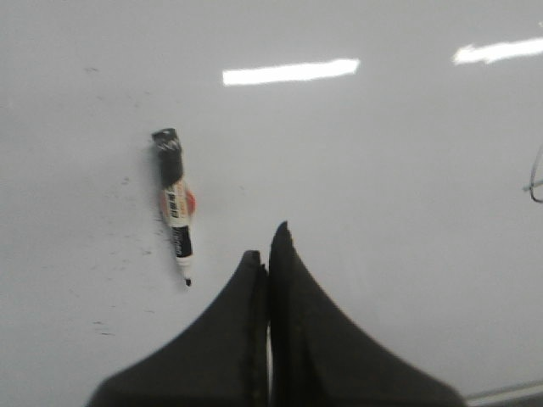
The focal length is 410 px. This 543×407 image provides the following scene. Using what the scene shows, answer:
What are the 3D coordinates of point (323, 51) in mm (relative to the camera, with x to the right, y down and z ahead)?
(45, -117, 366)

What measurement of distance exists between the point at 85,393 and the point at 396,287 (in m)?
0.322

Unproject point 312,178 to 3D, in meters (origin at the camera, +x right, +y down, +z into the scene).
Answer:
(0.038, -0.006, 0.392)

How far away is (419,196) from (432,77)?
0.376 ft

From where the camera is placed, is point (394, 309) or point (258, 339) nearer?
point (258, 339)

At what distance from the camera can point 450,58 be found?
0.388 m

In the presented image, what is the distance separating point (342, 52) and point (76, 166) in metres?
0.249

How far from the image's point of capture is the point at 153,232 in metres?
0.378

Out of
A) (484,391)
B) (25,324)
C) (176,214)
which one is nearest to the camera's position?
(176,214)

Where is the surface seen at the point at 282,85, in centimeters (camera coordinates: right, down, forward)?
(0.9, -8.8, 36.7)

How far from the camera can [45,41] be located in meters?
0.328

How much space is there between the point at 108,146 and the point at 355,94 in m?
0.223

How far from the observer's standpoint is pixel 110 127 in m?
0.352

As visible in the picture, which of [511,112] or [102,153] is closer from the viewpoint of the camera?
[102,153]

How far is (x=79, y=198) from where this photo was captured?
1.183 ft

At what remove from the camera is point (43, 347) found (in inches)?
15.11

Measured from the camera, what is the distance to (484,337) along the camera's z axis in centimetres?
46.2

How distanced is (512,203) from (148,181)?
1.196 ft

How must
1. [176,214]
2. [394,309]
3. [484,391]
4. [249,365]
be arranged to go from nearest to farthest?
[249,365] < [176,214] < [394,309] < [484,391]

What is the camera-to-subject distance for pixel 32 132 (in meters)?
0.343

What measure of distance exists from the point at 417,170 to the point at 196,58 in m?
0.232

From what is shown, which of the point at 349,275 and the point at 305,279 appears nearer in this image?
the point at 305,279

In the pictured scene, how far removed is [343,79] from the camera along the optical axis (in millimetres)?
375
